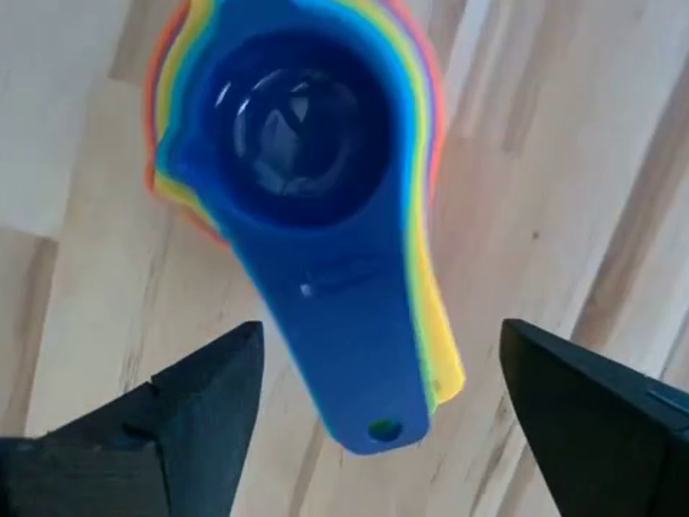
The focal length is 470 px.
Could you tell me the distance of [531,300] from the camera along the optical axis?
0.20 m

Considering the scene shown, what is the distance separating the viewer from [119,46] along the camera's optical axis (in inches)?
7.05

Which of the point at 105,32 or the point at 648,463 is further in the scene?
the point at 105,32

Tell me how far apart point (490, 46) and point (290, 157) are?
0.11 metres

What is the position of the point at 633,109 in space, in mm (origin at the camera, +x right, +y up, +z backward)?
(115, 59, -183)

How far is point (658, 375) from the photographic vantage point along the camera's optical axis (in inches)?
8.03

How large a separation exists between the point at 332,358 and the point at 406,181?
2.13 inches

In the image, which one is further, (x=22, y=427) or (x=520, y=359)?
(x=22, y=427)

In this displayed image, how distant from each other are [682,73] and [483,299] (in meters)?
0.12

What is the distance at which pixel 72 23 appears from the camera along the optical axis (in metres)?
0.18

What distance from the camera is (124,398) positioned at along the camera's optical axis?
0.220 ft

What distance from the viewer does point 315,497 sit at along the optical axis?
0.22m

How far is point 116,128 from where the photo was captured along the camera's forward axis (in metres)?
0.18

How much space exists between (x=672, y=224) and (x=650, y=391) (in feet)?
0.51

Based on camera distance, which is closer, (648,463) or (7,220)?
(648,463)

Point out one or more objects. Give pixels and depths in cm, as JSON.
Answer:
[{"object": "measuring cups", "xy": [299, 145], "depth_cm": 12.0}]

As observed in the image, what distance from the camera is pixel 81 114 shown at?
184 millimetres

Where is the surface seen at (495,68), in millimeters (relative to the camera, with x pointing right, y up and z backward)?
(59, 74, -180)
